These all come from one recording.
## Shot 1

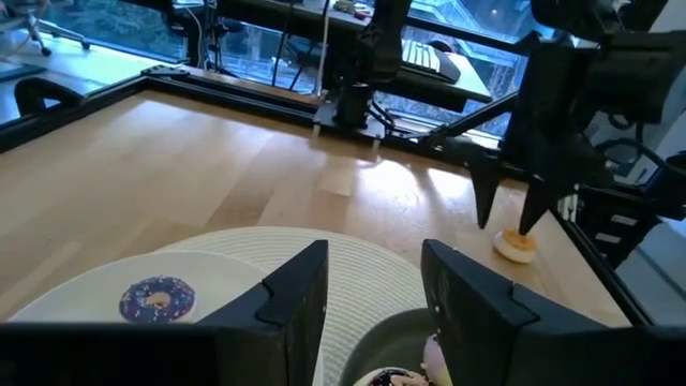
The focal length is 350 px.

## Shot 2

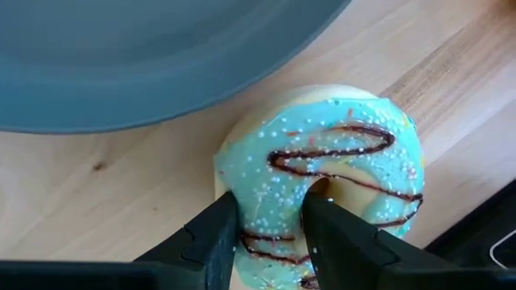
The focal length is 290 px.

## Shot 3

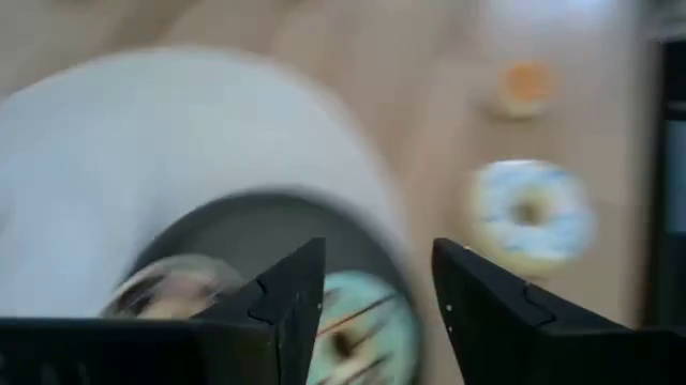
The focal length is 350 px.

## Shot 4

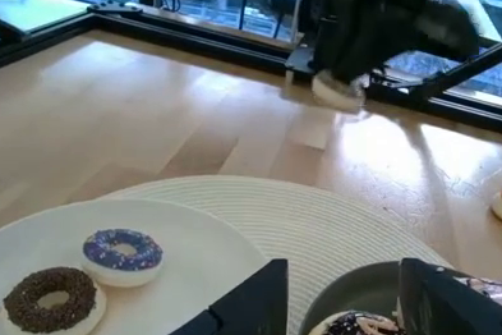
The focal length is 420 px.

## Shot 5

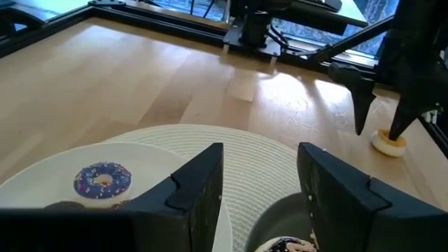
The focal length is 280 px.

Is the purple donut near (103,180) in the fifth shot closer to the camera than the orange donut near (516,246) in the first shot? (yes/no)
yes
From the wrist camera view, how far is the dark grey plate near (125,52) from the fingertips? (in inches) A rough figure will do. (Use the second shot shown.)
3
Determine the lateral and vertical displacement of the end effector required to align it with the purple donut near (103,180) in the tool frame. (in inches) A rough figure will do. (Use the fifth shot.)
5 left and 4 down
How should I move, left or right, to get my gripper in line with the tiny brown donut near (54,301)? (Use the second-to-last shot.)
left
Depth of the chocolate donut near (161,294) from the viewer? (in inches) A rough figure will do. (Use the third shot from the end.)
7
